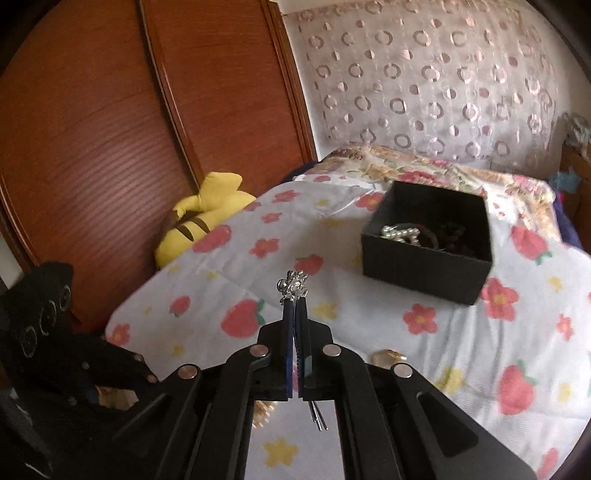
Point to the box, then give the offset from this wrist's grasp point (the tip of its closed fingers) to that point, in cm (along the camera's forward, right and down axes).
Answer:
(430, 240), offset (10.8, 16.2, -4.7)

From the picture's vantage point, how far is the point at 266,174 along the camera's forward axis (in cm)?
108.5

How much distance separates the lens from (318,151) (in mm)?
2263

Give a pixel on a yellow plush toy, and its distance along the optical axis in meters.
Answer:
(207, 218), 0.661 meters

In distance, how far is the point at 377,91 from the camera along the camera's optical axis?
1.507 meters

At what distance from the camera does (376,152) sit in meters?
1.185

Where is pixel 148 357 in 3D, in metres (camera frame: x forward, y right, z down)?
(0.203, -0.171, 0.127)

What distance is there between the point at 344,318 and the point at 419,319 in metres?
0.071

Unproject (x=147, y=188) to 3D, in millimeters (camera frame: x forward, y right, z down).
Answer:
(666, -524, -215)

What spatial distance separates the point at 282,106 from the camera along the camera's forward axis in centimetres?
104.9

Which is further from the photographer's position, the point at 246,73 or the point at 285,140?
the point at 285,140

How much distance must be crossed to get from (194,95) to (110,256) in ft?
2.194

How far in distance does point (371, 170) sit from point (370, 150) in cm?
24.5

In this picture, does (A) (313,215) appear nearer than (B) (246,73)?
Yes

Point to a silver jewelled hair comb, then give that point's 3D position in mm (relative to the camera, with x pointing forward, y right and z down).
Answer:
(293, 287), at (127, -1, 21)

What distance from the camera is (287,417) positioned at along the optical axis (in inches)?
5.50

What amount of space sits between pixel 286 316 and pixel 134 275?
0.833 m

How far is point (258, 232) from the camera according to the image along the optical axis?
0.354 metres

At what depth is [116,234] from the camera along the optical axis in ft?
1.990

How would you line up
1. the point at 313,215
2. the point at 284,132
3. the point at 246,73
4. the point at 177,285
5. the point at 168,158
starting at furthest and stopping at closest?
1. the point at 284,132
2. the point at 246,73
3. the point at 168,158
4. the point at 313,215
5. the point at 177,285

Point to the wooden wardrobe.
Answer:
(110, 129)
